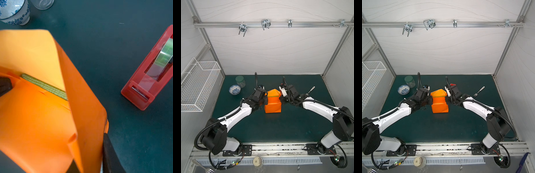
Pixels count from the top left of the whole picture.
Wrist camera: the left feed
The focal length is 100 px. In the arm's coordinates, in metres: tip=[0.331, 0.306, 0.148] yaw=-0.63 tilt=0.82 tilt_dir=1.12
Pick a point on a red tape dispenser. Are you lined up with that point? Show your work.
Red tape dispenser: pixel (161, 65)
Where the gripper would land if lowered vertically: (93, 138)
Gap right in the picture ≈ 0.109 m
Gap up in the picture ≈ 0.100 m
Picture right, in the arm's axes = (cos(yaw), sin(yaw)) = (cos(-0.63), sin(-0.63)) = (0.808, -0.589)
Picture up, in the arm's axes = (-sin(yaw), cos(yaw)) = (0.589, 0.808)
Move = gap right × picture right + gap up × picture up = 0.109 × (0.808, -0.589) + 0.100 × (0.589, 0.808) = (0.147, 0.017) m
Target = tip + move = (0.331, 0.306) + (0.147, 0.017) = (0.478, 0.323) m
Distance to move = √(0.147² + 0.017²) = 0.148 m
Lined up (within 0.02 m)? 0.148 ≥ 0.02, so no
